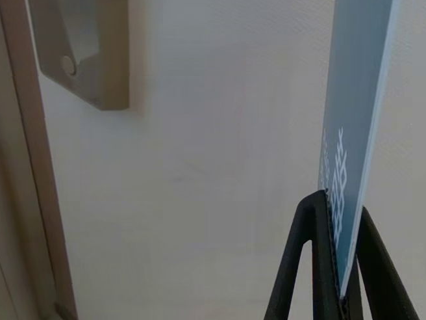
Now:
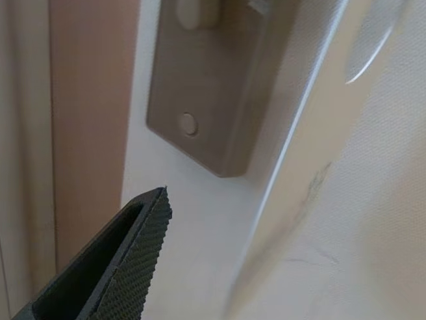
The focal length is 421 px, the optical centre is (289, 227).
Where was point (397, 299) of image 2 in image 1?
[255, 203]
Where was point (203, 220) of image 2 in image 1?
[113, 157]
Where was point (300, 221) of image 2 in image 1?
[175, 144]
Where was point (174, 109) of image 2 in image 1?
[57, 53]
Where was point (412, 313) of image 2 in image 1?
[268, 214]
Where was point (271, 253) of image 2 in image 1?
[164, 178]
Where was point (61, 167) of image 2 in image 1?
[36, 137]
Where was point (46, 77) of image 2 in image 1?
[8, 51]
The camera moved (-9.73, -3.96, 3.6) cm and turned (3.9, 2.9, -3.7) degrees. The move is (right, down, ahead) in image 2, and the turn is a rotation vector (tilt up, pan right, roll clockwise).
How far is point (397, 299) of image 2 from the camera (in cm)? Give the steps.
In image 1: (255, 203)
Lens distortion: small
Corrected for the turn = (255, 203) rotated by (-3.9, -2.9, 3.7) degrees = (234, 229)
Parallax in x = 234 - 397 = -163 px
Pixels from centre = 234 - 289 = -55 px
Depth = (focal length * move right - pixels from centre * move ahead) / parallax = (421 * (-9.73) - (-55) * 3.6) / (-163) = (-4096.33 - (-198)) / (-163) = -3898.33 / (-163) = 23.9 cm
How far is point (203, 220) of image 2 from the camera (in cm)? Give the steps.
In image 1: (113, 157)
Lens distortion: small
Corrected for the turn = (113, 157) rotated by (-3.9, -2.9, 3.7) degrees = (93, 173)
Parallax in x = 93 - 203 = -110 px
Pixels from centre = 93 - 289 = -196 px
Depth = (focal length * move right - pixels from centre * move ahead) / parallax = (421 * (-9.73) - (-196) * 3.6) / (-110) = (-4096.33 - (-705.6)) / (-110) = -3390.73 / (-110) = 30.8 cm
